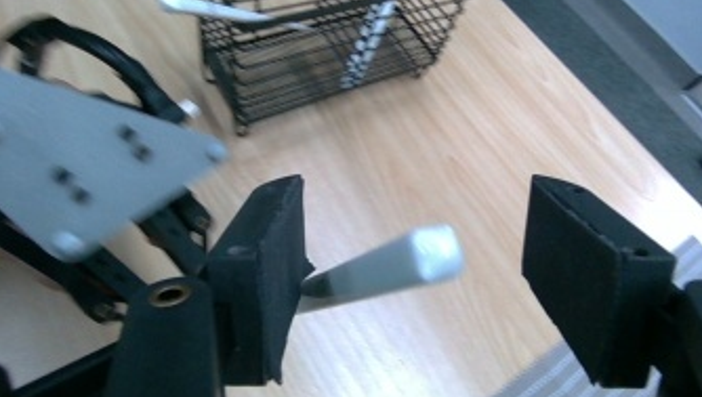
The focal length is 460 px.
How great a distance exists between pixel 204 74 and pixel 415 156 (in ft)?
0.65

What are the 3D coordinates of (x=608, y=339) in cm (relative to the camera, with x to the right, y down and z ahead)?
(4.1, 2.2, 7.1)

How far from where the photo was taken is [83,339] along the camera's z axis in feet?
0.97

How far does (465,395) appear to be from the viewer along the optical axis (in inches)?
12.50

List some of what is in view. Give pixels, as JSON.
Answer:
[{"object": "basket", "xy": [320, 28]}]

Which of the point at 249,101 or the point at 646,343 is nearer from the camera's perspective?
the point at 646,343

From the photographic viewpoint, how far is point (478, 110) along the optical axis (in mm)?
448

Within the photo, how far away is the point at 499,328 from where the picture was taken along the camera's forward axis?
345mm

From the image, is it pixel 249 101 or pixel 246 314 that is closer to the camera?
pixel 246 314

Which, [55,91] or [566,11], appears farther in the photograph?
[566,11]

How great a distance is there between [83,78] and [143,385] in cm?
40.6

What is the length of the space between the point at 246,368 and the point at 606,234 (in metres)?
0.06

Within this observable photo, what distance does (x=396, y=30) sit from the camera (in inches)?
18.63

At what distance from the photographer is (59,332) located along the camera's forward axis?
0.30 m

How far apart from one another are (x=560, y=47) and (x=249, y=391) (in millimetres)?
1584

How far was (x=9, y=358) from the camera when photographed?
0.29 m

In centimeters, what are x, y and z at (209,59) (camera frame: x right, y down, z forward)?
(-11.4, -11.3, 37.2)

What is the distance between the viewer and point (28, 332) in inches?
11.56
